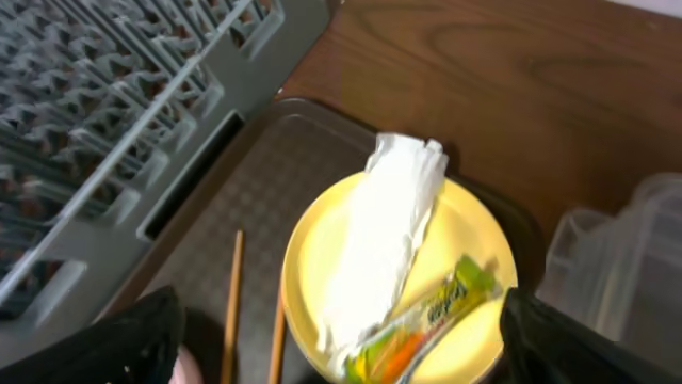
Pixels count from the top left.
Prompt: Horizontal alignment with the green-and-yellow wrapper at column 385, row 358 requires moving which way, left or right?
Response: right

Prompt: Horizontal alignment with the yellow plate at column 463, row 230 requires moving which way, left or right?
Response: right

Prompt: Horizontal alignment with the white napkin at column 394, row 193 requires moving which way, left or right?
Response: right

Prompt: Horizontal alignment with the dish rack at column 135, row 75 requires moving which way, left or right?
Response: left

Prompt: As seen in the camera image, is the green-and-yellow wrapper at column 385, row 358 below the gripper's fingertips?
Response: yes

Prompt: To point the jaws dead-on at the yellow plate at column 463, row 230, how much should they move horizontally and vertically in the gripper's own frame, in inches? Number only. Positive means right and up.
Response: [4.1, -3.2]

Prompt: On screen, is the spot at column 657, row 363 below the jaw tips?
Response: yes

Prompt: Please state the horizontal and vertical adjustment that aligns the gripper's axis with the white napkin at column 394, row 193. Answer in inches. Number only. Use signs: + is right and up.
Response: [1.8, -2.0]

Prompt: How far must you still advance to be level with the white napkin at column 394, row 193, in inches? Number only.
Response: 7.4

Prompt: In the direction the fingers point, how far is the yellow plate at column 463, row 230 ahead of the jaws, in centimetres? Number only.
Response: 18.2

